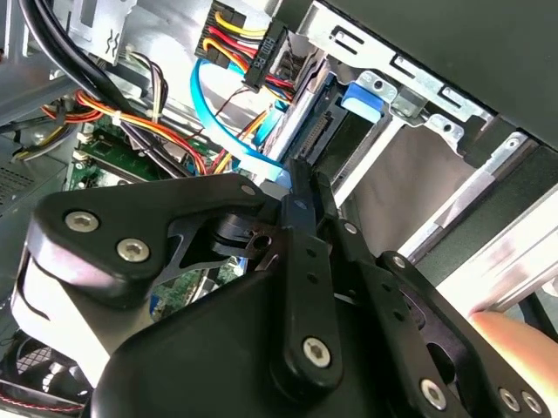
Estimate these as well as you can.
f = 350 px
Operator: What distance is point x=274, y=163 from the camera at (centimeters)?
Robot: 16.1 cm
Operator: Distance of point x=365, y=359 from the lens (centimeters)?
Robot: 7.7 cm
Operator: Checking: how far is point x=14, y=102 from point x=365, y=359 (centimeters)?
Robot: 24.3 cm
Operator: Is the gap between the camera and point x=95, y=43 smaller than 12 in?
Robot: yes
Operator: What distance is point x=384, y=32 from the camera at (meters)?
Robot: 0.114 m
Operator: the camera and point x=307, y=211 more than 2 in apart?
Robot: yes
